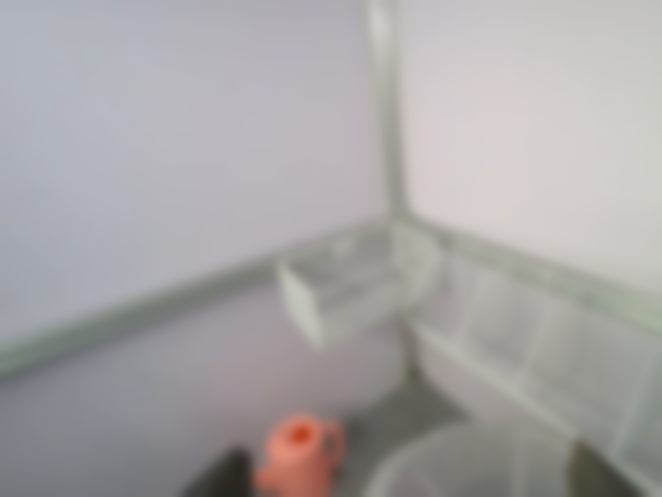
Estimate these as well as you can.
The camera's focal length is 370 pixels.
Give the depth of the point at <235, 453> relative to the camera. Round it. 4 inches from the camera.
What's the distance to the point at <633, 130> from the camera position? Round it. It's 14 inches away.
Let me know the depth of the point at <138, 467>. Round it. The depth is 28 inches.
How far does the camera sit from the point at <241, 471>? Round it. Somewhere near 4 inches.
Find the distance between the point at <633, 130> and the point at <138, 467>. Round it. Roughly 34 inches in a straight line.
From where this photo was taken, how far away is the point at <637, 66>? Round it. Somewhere near 13 inches.
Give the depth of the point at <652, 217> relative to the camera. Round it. 14 inches.
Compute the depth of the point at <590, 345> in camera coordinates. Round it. Maybe 19 inches.
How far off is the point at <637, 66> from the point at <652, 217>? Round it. Best guess: 6 inches.
